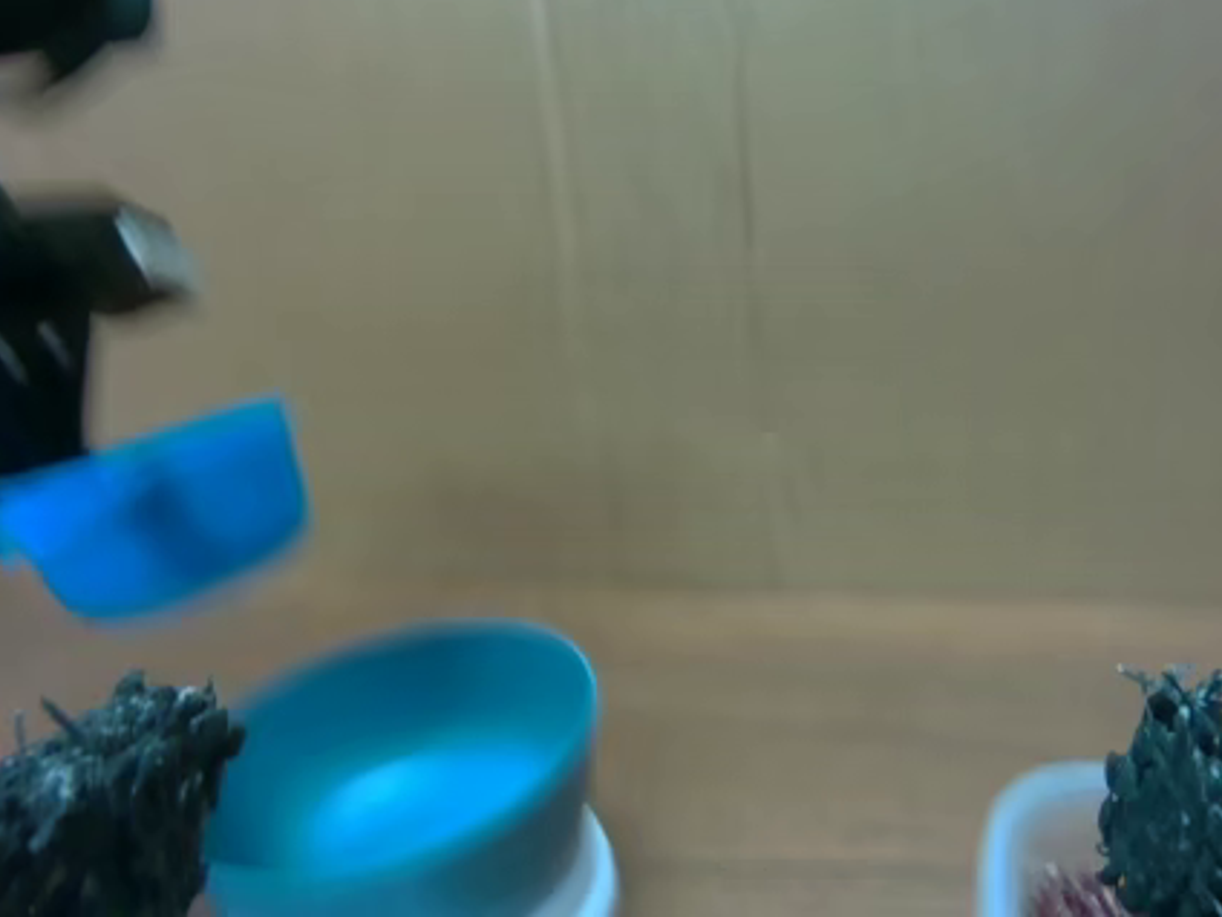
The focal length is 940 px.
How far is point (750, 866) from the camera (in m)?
0.414
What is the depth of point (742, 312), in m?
0.636
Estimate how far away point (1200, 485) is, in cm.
56.7
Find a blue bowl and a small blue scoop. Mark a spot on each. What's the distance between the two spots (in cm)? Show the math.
Blue bowl: at (404, 788), depth ~ 42.8 cm
Small blue scoop: at (154, 517), depth ~ 26.4 cm
Offset across the image ~ 14.8 cm
Depth offset = 42.8 - 26.4 = 16.4 cm
Distance = sqrt(offset across the image**2 + depth offset**2) = sqrt(14.8**2 + 16.4**2) = 22.1 cm
